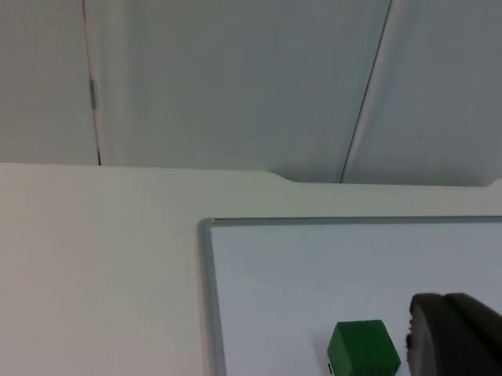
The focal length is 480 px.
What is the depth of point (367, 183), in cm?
84.0
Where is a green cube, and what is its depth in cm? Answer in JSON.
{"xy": [362, 348], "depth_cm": 45.2}
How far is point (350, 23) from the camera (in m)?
0.647
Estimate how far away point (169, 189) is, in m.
0.706
